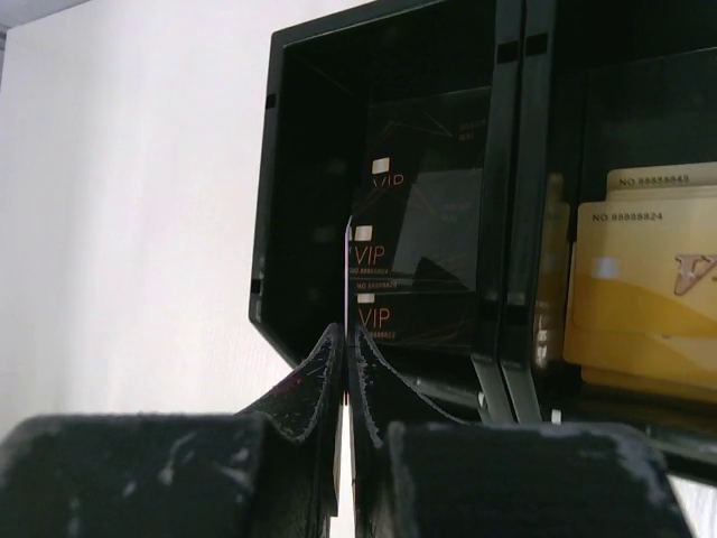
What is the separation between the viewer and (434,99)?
0.236 m

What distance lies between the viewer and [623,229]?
180 mm

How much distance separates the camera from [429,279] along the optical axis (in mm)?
229

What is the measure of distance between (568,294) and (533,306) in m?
0.061

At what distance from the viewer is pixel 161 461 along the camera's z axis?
0.032 meters

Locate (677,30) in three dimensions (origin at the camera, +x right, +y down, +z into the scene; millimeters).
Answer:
(121, -91, 164)

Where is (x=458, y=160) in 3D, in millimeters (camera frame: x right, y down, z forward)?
(52, -58, 228)

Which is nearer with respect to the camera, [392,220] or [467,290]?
[467,290]

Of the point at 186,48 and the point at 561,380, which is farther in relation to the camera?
the point at 186,48

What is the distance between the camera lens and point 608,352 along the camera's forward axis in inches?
7.11

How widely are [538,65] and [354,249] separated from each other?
137 millimetres

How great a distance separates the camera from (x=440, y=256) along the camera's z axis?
8.99 inches

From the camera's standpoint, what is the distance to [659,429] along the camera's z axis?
15.1cm

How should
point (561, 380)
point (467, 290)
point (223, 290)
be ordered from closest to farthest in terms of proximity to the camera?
point (561, 380), point (467, 290), point (223, 290)

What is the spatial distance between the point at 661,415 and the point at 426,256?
0.122 meters

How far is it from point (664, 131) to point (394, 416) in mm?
183

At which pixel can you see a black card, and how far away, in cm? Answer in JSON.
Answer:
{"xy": [354, 266], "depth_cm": 25.0}

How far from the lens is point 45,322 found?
19.89 inches
